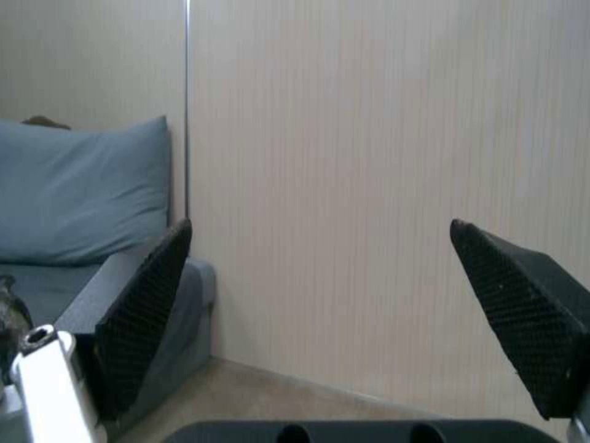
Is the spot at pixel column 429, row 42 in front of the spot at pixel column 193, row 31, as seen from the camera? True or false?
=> True.
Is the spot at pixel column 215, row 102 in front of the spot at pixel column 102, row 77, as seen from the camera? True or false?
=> True.
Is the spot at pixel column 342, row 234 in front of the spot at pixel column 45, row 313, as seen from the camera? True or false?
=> False.
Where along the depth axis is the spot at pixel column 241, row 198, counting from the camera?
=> About 102.6cm.
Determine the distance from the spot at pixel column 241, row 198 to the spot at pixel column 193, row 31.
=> About 46.8cm.
